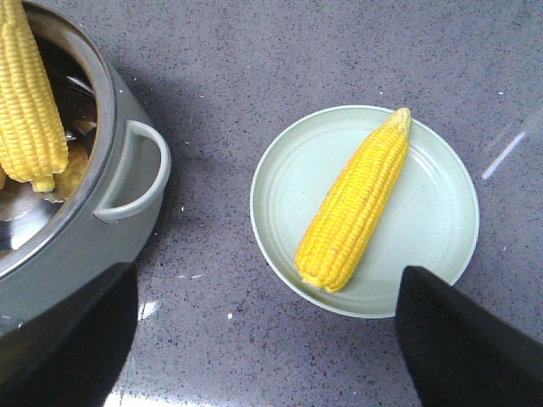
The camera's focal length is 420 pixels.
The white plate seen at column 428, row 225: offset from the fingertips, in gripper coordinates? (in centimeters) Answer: 14.5 right; 9.6 down; 24.5 forward
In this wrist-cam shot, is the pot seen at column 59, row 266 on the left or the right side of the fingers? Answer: left
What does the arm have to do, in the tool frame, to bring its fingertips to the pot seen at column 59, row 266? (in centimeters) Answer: 13.9 left; 7.8 down; 14.5 forward
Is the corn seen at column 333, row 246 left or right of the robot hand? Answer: right
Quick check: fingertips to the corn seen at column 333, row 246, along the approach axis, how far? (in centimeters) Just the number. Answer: 19.7
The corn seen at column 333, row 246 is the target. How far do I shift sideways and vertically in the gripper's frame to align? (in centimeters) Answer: 5.1 right; 9.2 down
